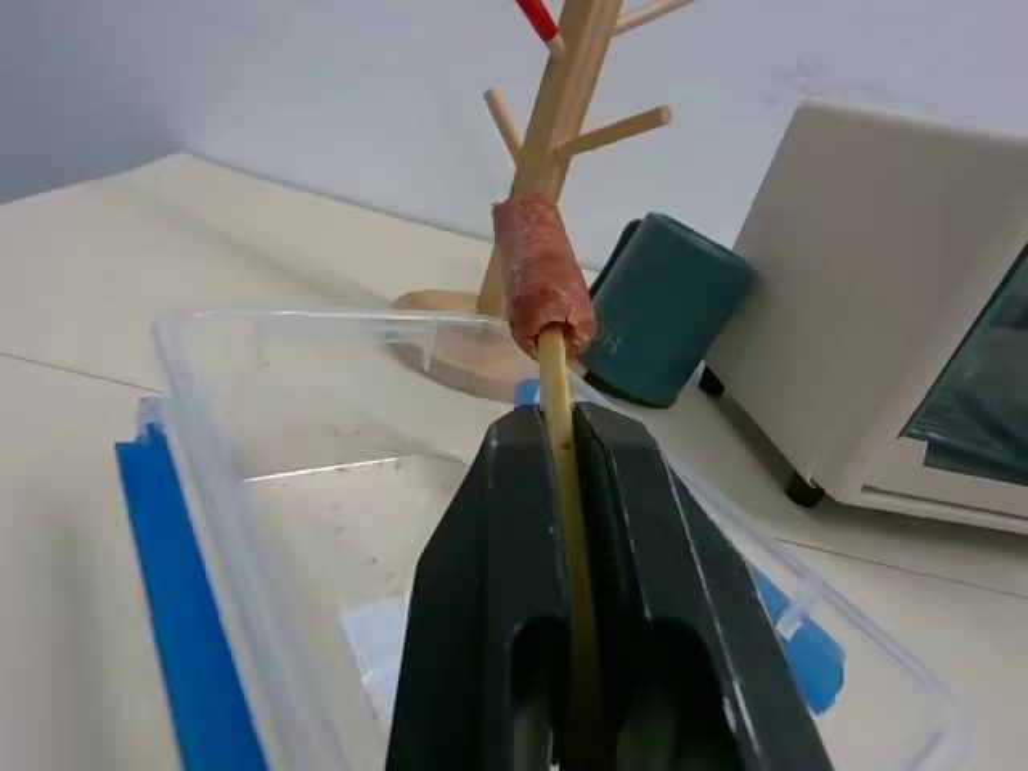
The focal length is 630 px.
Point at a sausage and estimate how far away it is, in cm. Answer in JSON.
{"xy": [543, 281], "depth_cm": 12.6}
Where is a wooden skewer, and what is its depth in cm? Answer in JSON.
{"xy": [659, 116], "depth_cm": 28.1}
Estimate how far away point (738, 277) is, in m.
0.37
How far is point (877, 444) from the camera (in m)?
0.30
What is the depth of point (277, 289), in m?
0.40
